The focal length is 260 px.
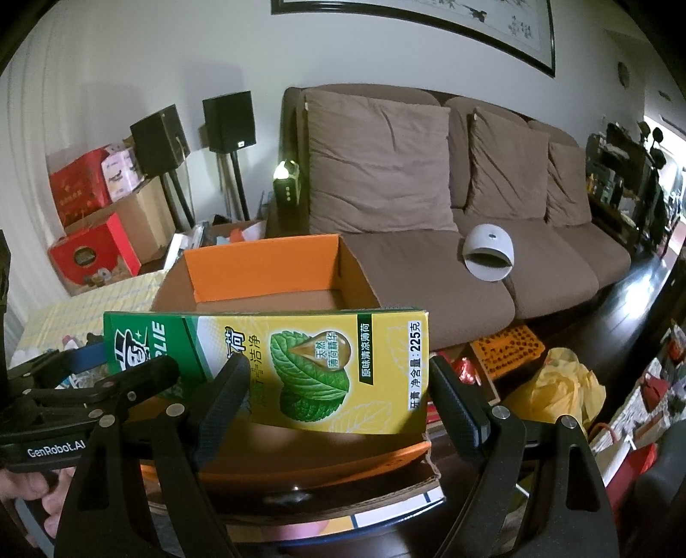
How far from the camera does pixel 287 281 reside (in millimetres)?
392

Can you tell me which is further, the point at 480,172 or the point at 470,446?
the point at 480,172

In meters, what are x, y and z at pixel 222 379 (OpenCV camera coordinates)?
(-0.045, 0.037, 0.092)

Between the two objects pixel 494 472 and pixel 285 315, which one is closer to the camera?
pixel 494 472

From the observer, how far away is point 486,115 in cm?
79.6

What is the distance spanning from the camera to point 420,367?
0.336 ft

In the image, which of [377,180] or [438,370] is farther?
[377,180]

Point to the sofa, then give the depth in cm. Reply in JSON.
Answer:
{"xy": [407, 171], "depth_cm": 82.5}

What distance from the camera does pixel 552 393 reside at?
17.68 inches

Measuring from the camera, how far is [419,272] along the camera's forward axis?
2.341ft

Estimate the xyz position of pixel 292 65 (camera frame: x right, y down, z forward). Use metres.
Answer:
(-0.180, -0.885, 0.786)

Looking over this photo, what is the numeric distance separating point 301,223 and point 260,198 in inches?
25.42

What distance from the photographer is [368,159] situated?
0.791m

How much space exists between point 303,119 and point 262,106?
0.251 meters

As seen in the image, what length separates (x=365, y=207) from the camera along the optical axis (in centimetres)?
81.6

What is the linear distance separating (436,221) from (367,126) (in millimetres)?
414

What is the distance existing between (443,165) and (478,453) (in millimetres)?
1009

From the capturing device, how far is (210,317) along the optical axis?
124 mm
